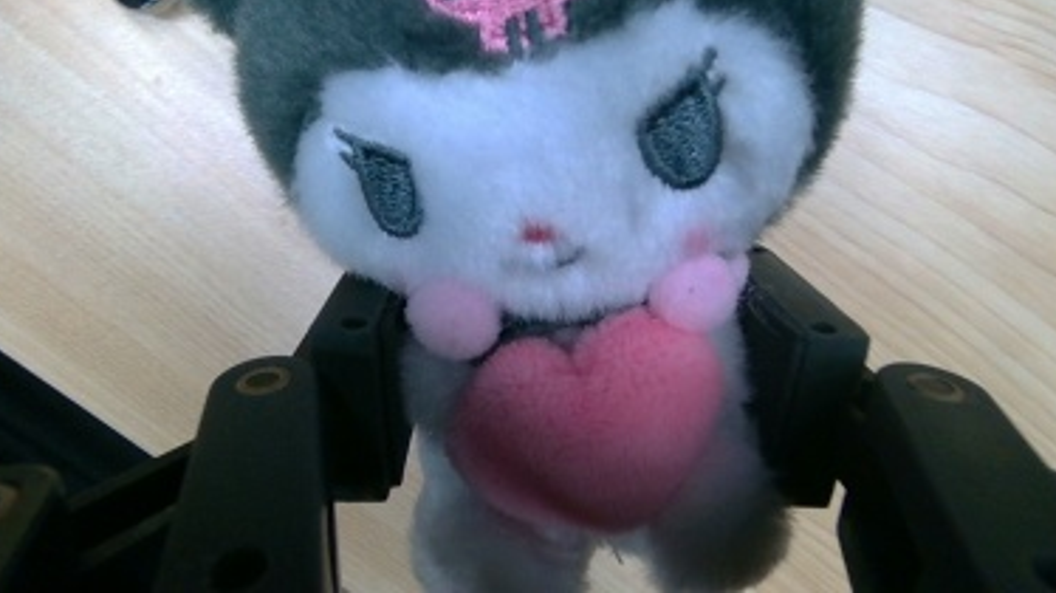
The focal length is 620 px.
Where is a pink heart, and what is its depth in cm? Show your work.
Pixel: (580, 430)
Endpoints: (537, 523), (636, 307)
Apparent span = √((636 − 537)² + (523 − 307)²) = 238 px
True span ≈ 2.6 cm
Depth = focal length × true span / apparent span = 620 × 2.6 / 238 = 6.8 cm
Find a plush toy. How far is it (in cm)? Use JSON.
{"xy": [546, 86], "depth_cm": 5.6}
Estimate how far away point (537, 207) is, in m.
0.061
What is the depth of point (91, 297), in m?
0.195
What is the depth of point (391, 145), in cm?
6.0
